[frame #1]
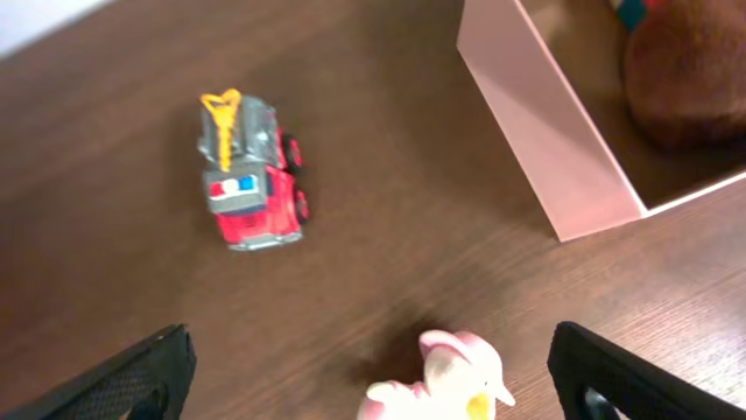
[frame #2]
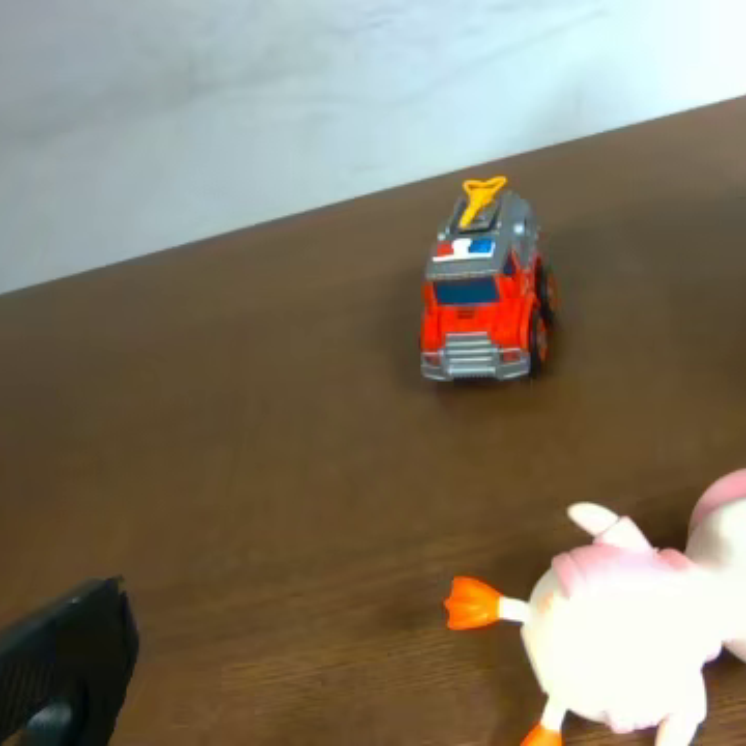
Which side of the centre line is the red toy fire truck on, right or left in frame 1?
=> left
